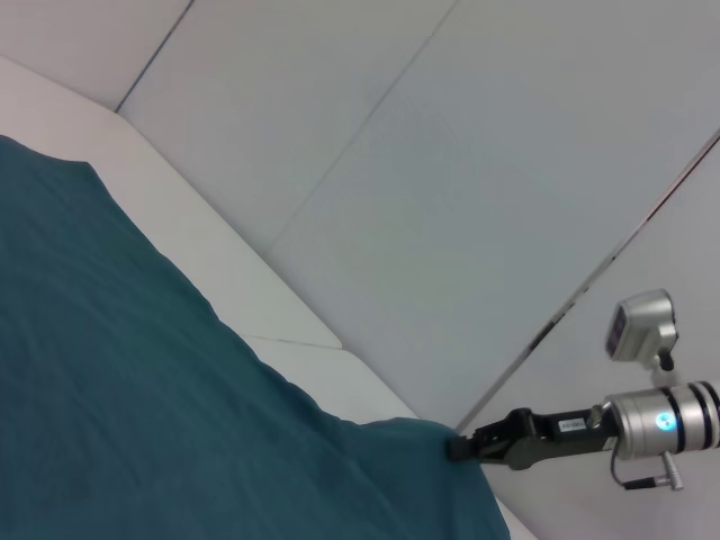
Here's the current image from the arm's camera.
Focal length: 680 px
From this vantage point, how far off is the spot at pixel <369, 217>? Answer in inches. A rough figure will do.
About 37 inches.
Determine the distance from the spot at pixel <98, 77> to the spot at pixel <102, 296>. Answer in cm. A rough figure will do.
Looks like 63 centimeters.
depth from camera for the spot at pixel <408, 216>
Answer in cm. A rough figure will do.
That's 91 centimeters.
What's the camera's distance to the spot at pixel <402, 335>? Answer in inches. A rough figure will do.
Around 35 inches.
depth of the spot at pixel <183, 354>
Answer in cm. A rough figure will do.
Somewhere near 56 centimeters.
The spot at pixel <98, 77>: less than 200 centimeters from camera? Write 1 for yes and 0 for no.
1
